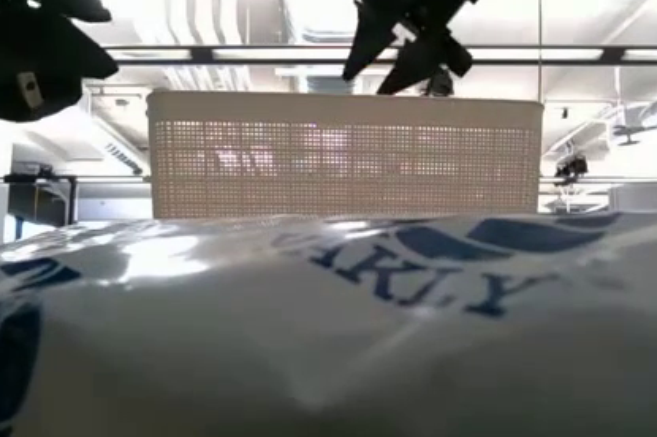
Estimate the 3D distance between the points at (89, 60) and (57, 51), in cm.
1.6
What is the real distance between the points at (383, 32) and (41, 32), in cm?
33.0
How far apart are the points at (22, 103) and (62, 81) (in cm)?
3.0
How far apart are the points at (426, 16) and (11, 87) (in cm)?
37.4
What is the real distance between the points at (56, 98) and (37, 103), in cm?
1.3
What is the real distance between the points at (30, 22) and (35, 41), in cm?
1.9
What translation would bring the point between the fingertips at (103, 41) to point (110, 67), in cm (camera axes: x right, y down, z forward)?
-0.1, 0.8, 1.0
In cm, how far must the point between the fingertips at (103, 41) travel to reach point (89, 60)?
1.4
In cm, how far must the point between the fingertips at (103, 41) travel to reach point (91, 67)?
1.4
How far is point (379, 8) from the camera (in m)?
0.47
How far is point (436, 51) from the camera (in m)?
0.57
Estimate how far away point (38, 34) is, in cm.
25.3
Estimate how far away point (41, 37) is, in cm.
25.1
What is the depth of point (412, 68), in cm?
57.9
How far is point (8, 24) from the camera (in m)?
0.26
